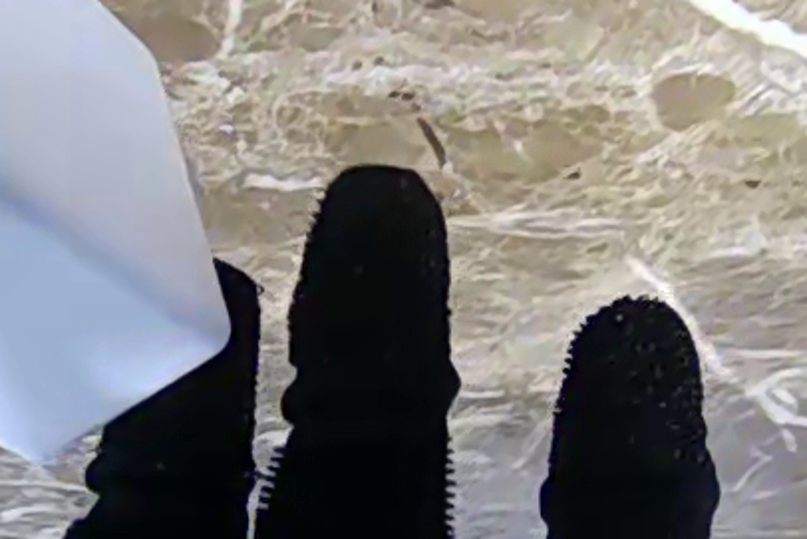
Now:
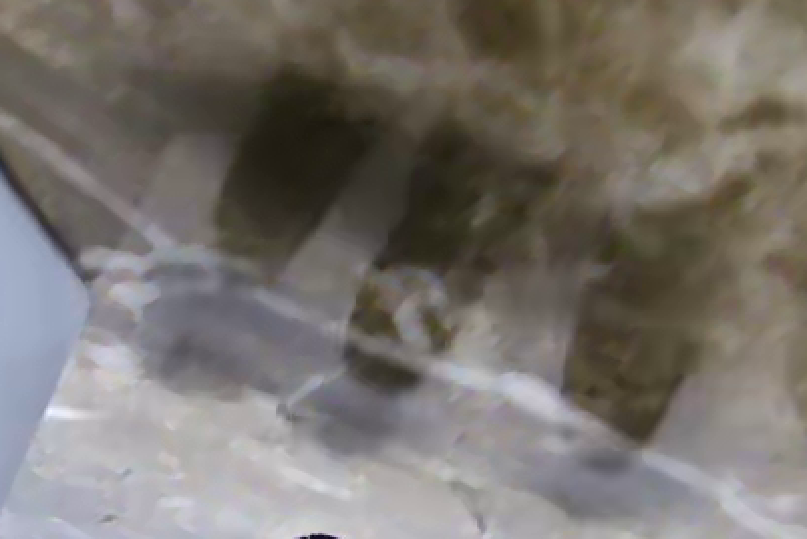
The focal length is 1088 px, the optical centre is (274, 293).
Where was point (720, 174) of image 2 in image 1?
out of view
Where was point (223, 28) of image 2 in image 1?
out of view
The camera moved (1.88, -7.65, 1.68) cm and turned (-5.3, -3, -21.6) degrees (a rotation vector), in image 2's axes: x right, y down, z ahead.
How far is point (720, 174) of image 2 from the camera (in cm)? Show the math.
In image 1: out of view, so can't triangulate
Estimated depth ~ 9.4 cm
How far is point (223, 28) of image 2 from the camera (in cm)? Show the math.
In image 1: out of view, so can't triangulate
Estimated depth ~ 9.7 cm
